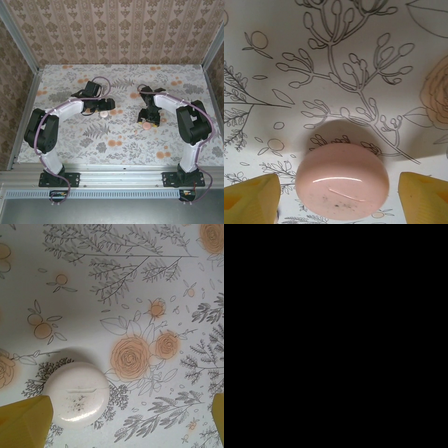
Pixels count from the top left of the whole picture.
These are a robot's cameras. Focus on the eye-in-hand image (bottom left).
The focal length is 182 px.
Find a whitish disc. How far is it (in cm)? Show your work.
Location: (76, 394)
Edges: (66, 364), (90, 424)
Apparent size = sqrt((90 - 66)^2 + (424 - 364)^2) = 65 px
Physical size ≈ 4.8 cm
Depth = focal length * physical size / apparent size = 182 * 4.8 / 65 = 13.4 cm
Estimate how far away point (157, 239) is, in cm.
17.8
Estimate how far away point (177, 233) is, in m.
0.188
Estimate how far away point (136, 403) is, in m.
0.172
